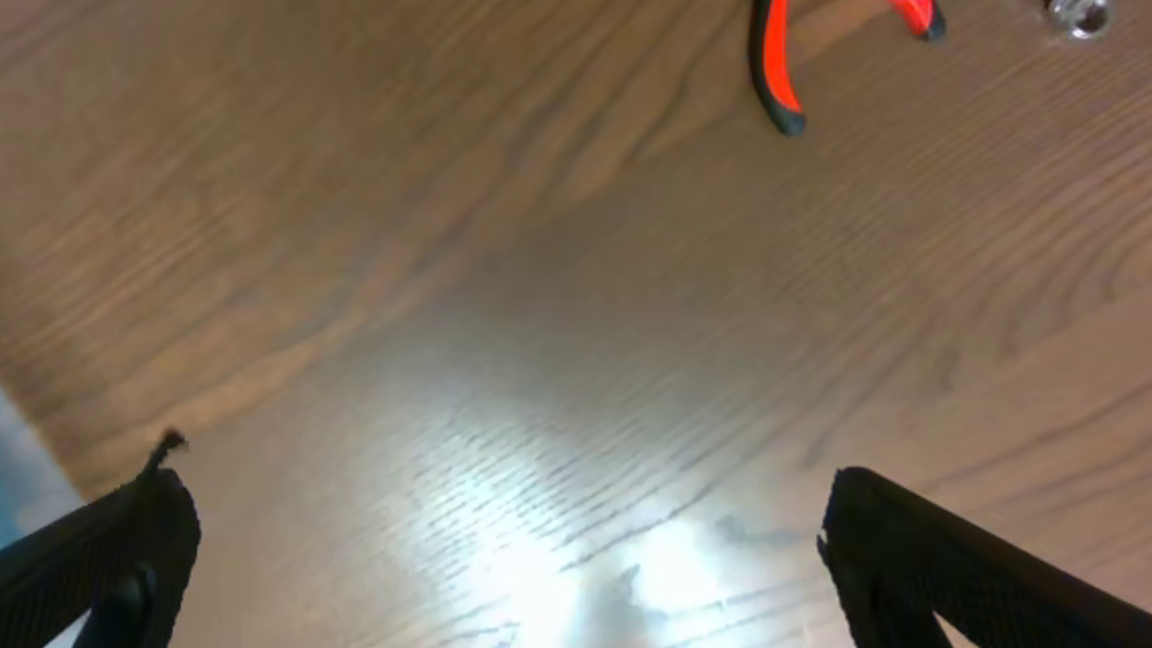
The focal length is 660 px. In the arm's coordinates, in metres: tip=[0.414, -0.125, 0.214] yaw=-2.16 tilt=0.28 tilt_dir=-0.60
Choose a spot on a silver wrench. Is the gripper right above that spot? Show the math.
Silver wrench: pixel (1075, 5)
Where the gripper would land: (504, 287)
Gap right in the picture ≈ 0.246 m
Gap up in the picture ≈ 0.126 m
Picture right, in the arm's axes = (cos(yaw), sin(yaw)) = (cos(-2.16), sin(-2.16)) = (-0.556, -0.831)
Picture up, in the arm's axes = (-sin(yaw), cos(yaw)) = (0.831, -0.556)
Move = gap right × picture right + gap up × picture up = 0.246 × (-0.556, -0.831) + 0.126 × (0.831, -0.556) = (-0.032, -0.274) m
Goal = tip + move = (0.414, -0.125) + (-0.032, -0.274) = (0.382, -0.399) m
Length of the move = √((-0.032)² + (-0.274)²) = 0.276 m
Lined up (within 0.02 m)? 0.276 ≥ 0.02, so no
